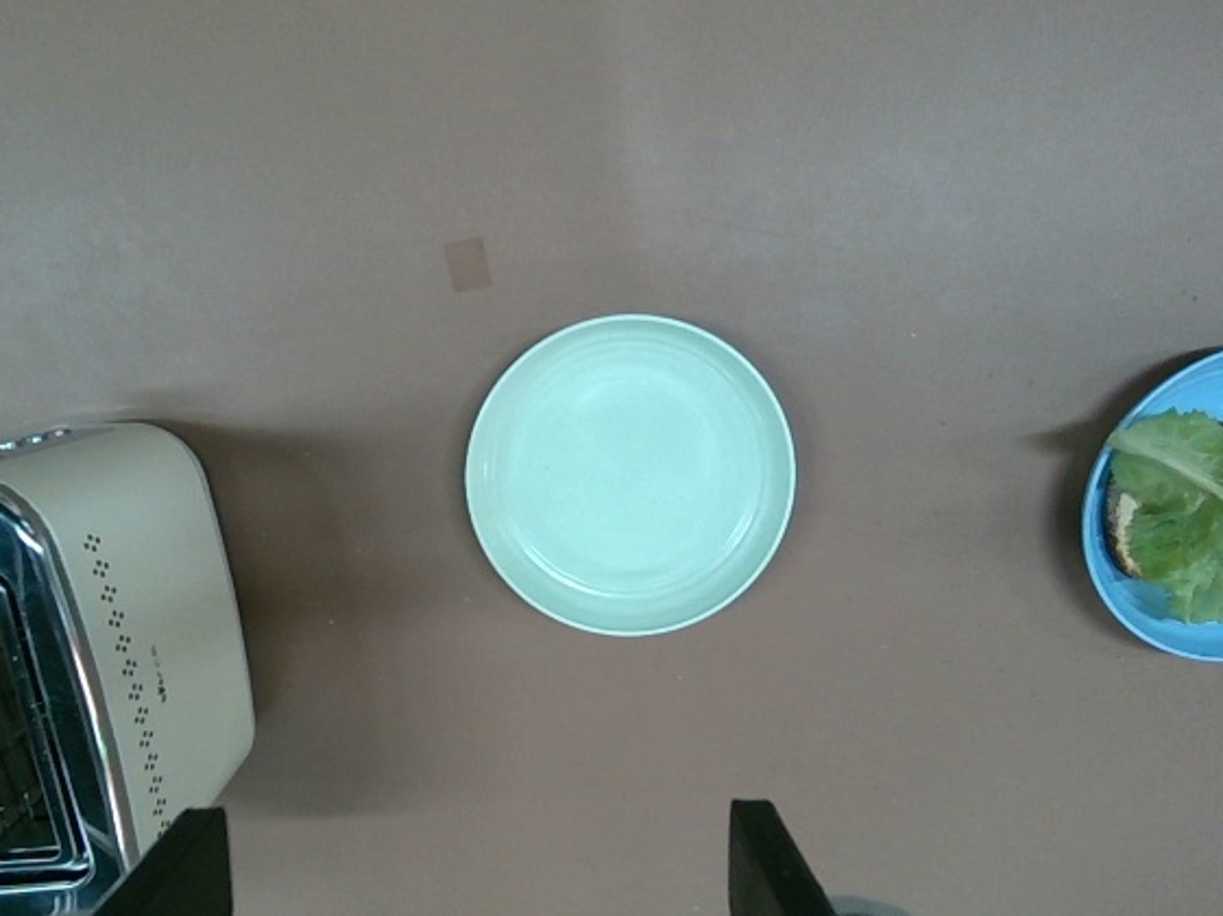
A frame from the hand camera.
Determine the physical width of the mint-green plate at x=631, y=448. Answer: I'd put it at 198 mm.
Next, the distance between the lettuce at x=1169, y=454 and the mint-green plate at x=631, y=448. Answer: It's about 303 mm.
